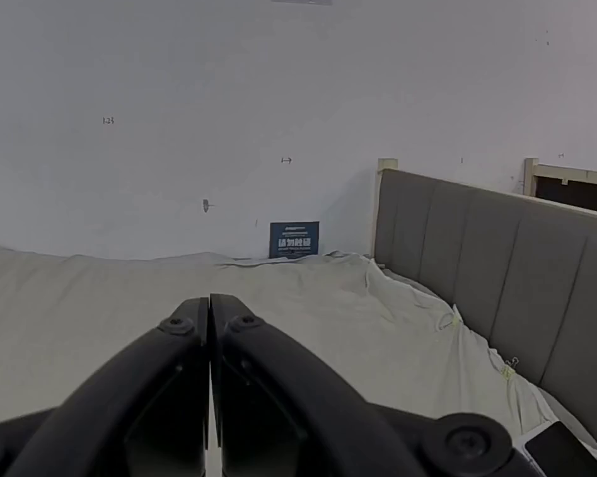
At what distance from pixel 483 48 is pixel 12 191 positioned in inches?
78.05

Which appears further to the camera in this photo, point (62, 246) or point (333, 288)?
point (62, 246)

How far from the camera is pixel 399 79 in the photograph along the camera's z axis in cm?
123.0

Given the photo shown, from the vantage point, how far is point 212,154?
1.14m

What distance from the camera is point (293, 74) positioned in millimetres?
1129

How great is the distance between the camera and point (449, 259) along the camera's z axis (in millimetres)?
821

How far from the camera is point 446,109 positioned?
1316 mm

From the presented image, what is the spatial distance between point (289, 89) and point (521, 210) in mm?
839

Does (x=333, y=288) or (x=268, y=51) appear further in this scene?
(x=268, y=51)

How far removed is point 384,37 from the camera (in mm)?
1171

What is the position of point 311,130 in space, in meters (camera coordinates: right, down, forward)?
(0.050, -0.368, 1.200)

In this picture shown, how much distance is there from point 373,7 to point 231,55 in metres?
0.58

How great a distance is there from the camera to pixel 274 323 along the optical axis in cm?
79.1

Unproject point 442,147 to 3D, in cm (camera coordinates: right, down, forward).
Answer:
(58.9, -32.7, 135.4)

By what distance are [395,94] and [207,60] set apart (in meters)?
0.70

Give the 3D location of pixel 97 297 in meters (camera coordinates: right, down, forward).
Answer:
(-0.489, 0.173, 0.808)

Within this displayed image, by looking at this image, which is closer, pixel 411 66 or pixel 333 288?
pixel 333 288

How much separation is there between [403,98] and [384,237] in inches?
20.81

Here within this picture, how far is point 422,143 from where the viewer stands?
4.347 feet

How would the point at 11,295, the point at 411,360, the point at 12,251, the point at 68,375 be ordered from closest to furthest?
the point at 68,375 < the point at 411,360 < the point at 11,295 < the point at 12,251

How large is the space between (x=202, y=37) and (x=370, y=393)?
1.10m

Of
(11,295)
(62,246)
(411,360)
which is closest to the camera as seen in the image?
(411,360)

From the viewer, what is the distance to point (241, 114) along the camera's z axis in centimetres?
112.5
